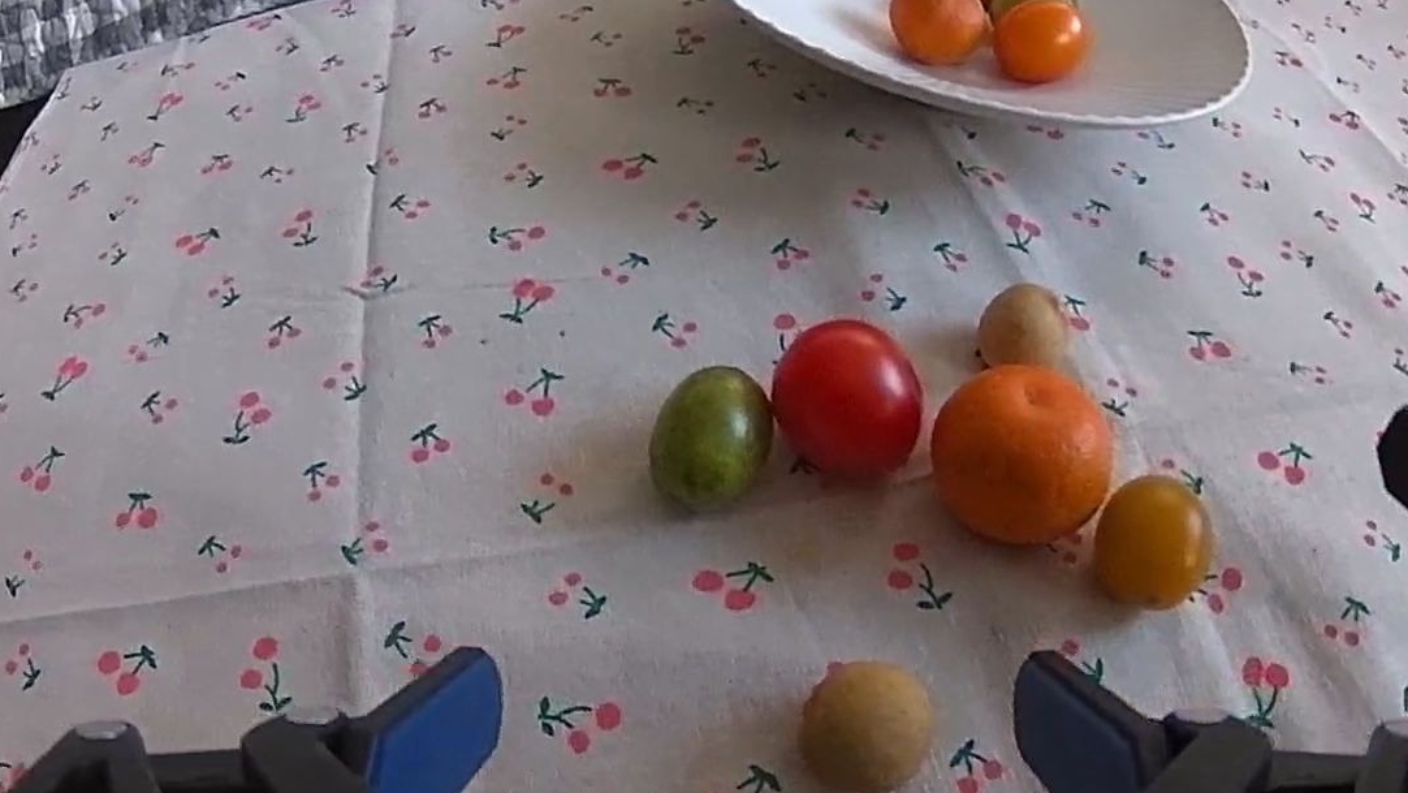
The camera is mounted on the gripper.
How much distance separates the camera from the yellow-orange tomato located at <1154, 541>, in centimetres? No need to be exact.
Its depth is about 21 cm.
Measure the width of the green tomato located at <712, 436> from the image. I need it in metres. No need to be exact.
Somewhere near 0.03 m.
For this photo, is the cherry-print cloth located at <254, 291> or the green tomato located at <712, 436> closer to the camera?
The green tomato, it seems.
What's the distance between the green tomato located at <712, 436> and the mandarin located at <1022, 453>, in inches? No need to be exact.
Estimated: 3 in.
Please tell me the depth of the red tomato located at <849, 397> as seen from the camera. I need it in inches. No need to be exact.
That's 9 in.
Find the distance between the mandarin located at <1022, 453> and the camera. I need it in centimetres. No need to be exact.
Estimated at 21 cm.
